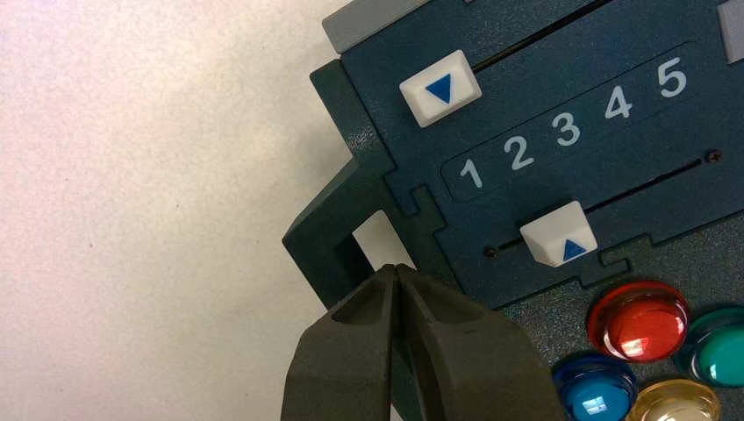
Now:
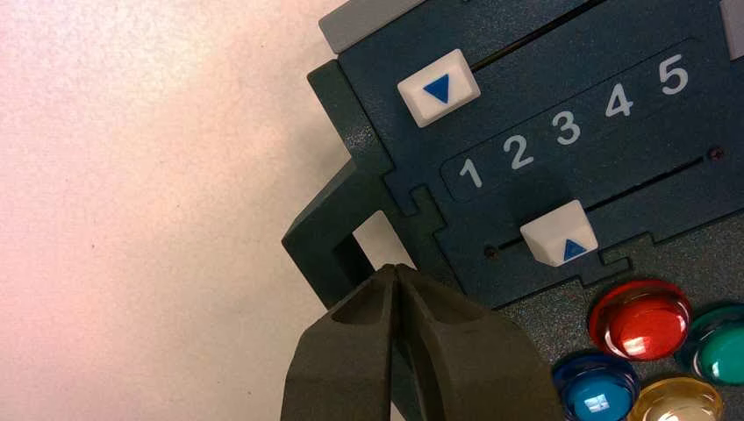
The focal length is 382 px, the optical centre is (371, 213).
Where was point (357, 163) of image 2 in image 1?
[358, 163]
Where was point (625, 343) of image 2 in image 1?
[624, 345]
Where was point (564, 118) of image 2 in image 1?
[564, 120]
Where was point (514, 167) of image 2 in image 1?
[514, 167]
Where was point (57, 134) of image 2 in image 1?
[57, 133]
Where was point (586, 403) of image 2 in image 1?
[584, 404]
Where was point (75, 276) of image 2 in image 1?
[72, 276]
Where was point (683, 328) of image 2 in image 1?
[681, 330]
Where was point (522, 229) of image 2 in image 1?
[522, 229]
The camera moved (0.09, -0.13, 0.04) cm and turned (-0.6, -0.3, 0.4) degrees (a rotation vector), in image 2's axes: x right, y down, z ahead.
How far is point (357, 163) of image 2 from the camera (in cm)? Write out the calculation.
In image 1: (358, 163)
Lens distortion: small
Without the rotation = (358, 163) rotated by (0.6, 0.3, -0.4) degrees = (360, 159)
Shift in y = 159 - 163 = -4 px, too small to triangulate
Depth by eye ≈ 11.4 cm
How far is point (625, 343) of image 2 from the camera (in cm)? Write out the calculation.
In image 1: (624, 345)
Lens distortion: small
Without the rotation = (624, 345) rotated by (0.6, 0.3, -0.4) degrees = (627, 339)
Shift in y = 339 - 343 = -4 px, too small to triangulate
Depth by eye ≈ 12.5 cm
